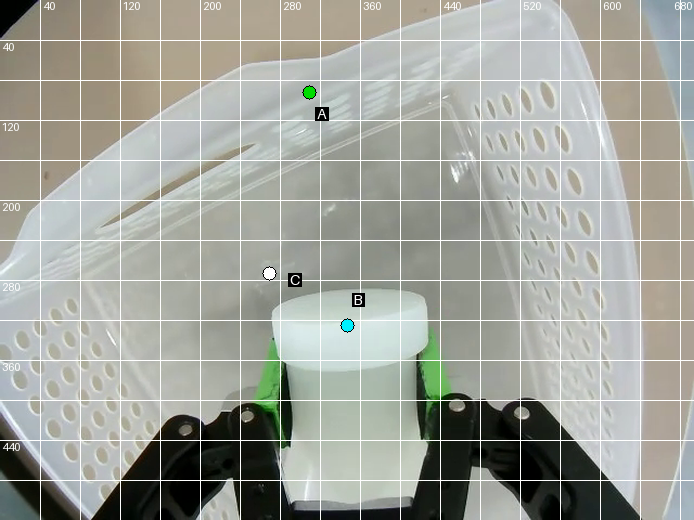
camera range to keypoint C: 16.2 cm
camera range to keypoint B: 11.6 cm
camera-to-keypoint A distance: 7.9 cm
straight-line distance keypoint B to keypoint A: 6.7 cm
